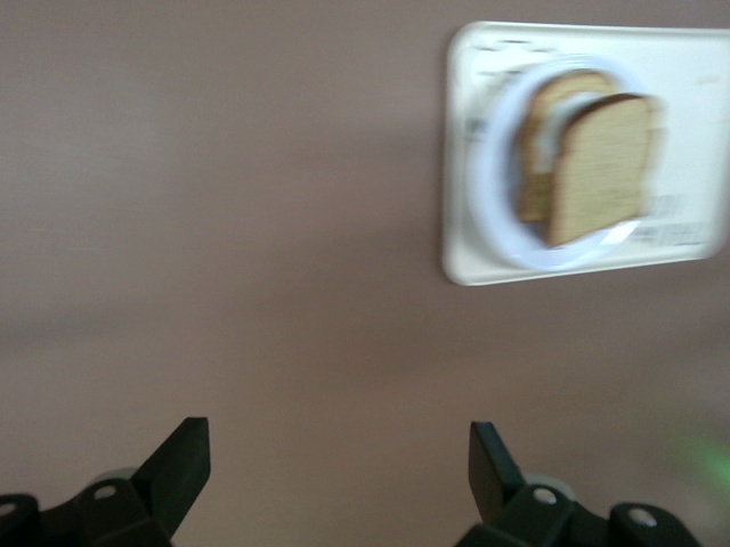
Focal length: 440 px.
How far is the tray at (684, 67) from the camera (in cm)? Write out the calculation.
Actual size ~ 27.1 cm
Edge pixels: (585, 26), (585, 272)
Size in the image = 272 - 26 = 246 px
Depth = focal length * actual size / size in the image = 440 * 27.1 / 246 = 48.5 cm
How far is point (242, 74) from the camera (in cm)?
38.7
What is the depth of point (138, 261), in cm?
40.8
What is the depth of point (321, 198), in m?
0.436
